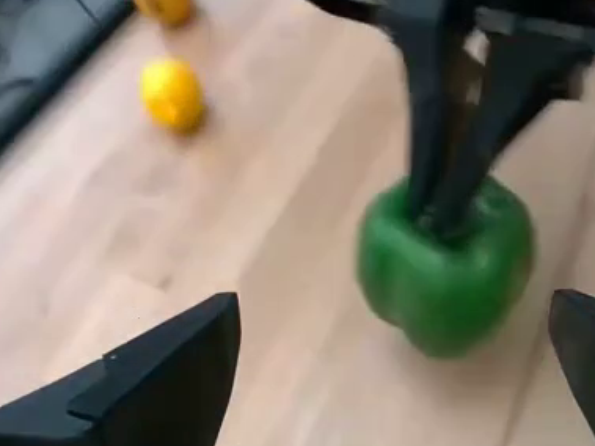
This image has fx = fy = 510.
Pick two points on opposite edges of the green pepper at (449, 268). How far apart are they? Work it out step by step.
Physical size ≈ 7.7 cm
Endpoints: (357, 270), (531, 267)
Size in pixels = √((531 - 357)² + (270 - 267)²) = 174 px
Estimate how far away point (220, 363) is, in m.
0.093
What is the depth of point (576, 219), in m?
0.318
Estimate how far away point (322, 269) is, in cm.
33.8
